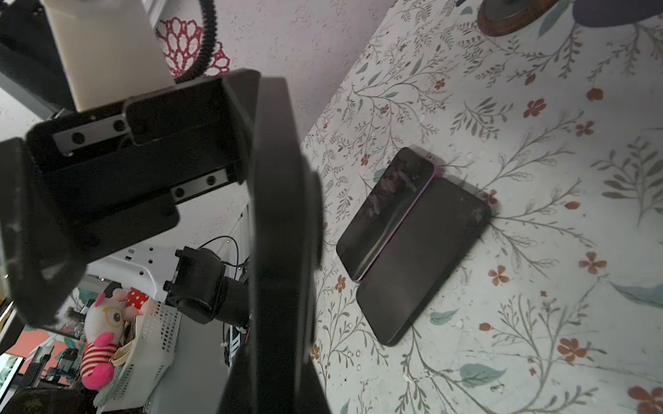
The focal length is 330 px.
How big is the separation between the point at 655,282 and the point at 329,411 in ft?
0.712

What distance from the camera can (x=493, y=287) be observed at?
0.892 feet

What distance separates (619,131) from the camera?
24.8 cm

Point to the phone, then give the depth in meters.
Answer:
(388, 213), 0.376 meters

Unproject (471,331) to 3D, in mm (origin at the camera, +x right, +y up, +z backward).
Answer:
(99, -84, -272)

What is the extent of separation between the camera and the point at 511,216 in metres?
0.282

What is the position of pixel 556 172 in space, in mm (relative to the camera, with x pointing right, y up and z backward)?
(159, 25, -269)

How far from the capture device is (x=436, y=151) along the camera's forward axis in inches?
14.63

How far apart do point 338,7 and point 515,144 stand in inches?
19.15

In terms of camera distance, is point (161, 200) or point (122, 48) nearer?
point (122, 48)

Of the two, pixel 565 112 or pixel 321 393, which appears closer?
pixel 321 393

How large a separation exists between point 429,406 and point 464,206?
148 mm

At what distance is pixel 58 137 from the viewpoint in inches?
5.34

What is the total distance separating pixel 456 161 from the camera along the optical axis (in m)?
0.346

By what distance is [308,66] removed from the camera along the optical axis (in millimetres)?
680

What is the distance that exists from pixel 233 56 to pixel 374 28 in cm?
29.5

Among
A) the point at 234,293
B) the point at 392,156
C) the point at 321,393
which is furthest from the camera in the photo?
the point at 234,293

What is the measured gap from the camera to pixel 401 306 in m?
0.317
